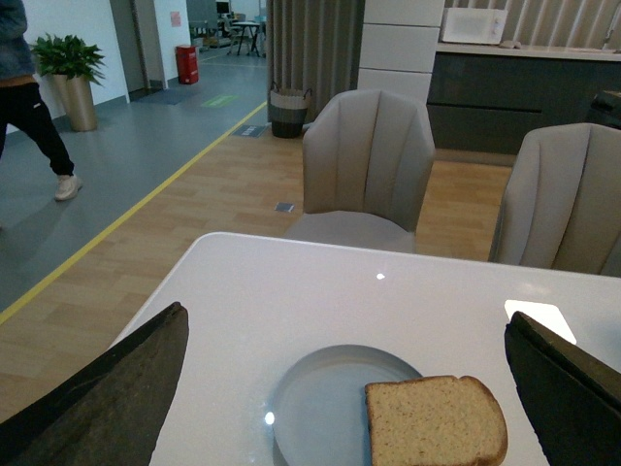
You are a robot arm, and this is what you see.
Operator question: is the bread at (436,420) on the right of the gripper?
yes

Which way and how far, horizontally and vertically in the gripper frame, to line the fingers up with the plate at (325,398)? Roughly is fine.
You'd move 1cm right and 34cm down.

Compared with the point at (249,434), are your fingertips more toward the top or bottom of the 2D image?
The fingertips are nearer the top of the 2D image than the point at (249,434).

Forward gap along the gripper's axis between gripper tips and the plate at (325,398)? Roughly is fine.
24cm in the pointing direction.

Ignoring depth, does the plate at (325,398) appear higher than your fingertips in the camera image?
No.

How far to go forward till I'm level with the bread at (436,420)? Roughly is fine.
I'd say 19cm.

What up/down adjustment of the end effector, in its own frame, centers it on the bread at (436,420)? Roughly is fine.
Move 31cm down.

